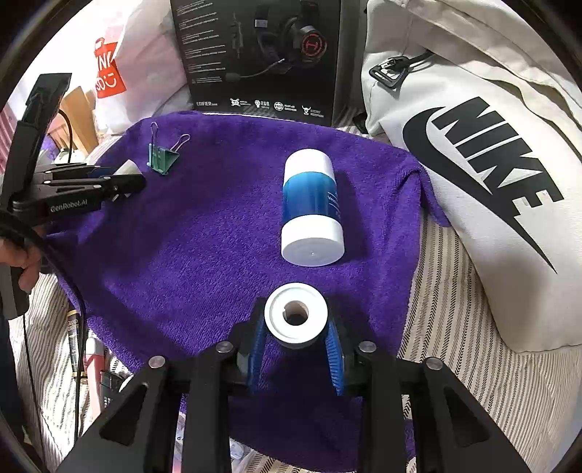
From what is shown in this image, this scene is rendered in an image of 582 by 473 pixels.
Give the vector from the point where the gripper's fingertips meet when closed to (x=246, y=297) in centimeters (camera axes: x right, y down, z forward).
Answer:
(-3.1, -0.7, 0.3)

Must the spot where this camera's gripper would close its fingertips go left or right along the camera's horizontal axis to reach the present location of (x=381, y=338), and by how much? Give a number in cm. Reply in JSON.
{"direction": "right", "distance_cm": 3.9}

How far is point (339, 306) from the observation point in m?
0.127

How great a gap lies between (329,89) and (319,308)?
0.694ft

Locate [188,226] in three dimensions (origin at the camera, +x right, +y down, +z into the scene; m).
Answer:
(-0.083, -0.017, 0.159)

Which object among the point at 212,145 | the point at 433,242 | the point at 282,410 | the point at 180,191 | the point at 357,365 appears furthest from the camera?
the point at 212,145

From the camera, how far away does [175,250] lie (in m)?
0.149

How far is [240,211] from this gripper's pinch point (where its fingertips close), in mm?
84

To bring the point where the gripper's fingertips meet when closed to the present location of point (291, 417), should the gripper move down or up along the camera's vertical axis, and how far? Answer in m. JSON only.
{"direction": "down", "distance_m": 0.055}

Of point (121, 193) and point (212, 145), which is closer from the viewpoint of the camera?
point (121, 193)

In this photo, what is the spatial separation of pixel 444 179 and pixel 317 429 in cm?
17.5

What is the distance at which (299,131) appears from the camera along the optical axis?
169mm

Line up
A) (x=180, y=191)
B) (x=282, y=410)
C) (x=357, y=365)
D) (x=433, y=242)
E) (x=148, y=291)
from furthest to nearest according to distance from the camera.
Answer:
1. (x=180, y=191)
2. (x=433, y=242)
3. (x=148, y=291)
4. (x=282, y=410)
5. (x=357, y=365)

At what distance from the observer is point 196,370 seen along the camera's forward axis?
6.1cm

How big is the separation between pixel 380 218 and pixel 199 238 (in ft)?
0.428

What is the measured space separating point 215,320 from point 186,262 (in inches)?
1.89

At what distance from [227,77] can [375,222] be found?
0.242 m

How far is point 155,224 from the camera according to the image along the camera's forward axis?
16.1 cm

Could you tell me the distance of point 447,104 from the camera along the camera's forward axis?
10.0cm

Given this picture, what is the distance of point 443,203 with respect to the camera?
0.137 meters

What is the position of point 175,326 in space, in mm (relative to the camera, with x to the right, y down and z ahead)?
(-76, 50, 122)

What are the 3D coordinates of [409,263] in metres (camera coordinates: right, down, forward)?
(0.060, 0.008, 0.107)

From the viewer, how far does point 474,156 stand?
96mm

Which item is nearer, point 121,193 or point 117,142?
point 121,193

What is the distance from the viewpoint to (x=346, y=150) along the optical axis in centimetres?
16.2

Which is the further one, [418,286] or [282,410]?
[418,286]

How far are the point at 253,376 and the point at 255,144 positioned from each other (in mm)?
185
